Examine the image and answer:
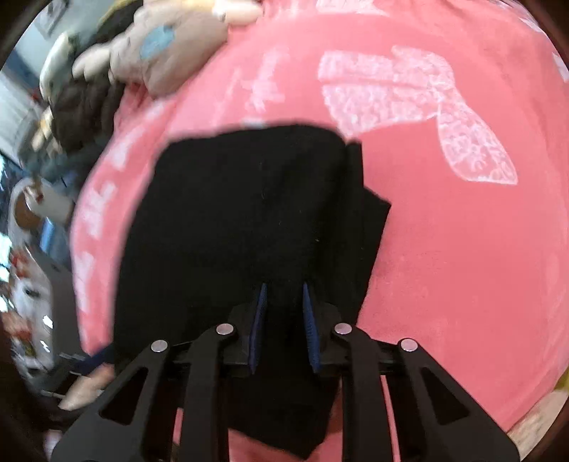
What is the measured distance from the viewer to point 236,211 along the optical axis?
13.2 centimetres

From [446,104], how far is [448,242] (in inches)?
6.38

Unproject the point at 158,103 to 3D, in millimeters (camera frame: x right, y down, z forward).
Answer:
(-320, -322, 409)

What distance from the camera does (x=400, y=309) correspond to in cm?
12.6

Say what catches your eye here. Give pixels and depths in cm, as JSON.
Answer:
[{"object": "garment", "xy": [231, 213], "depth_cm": 13.2}, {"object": "pink blanket", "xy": [462, 267], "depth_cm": 12.0}]

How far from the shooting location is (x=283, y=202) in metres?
0.124

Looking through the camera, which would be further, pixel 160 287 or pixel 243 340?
pixel 160 287

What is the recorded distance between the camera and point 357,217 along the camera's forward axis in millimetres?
124

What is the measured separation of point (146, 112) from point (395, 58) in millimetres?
554

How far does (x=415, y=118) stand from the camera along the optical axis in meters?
0.163

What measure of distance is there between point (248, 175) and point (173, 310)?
101mm

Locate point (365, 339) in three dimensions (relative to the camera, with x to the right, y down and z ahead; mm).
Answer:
(29, 39, 69)

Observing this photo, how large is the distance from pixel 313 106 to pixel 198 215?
154 millimetres

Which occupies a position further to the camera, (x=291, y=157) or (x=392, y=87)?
(x=392, y=87)

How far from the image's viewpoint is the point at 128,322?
4.80 inches

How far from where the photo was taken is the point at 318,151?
0.132 meters

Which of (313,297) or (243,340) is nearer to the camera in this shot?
(243,340)

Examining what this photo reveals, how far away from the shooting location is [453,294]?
4.60 inches
